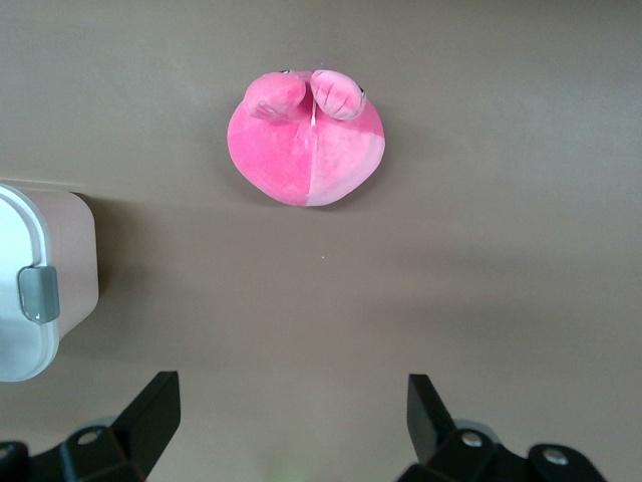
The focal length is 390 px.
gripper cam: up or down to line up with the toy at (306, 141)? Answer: Up.
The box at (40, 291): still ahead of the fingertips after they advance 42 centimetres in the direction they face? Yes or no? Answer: No.
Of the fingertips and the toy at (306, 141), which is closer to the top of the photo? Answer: The toy at (306, 141).
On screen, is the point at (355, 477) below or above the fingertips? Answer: Below.
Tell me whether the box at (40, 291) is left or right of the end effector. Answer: Left.
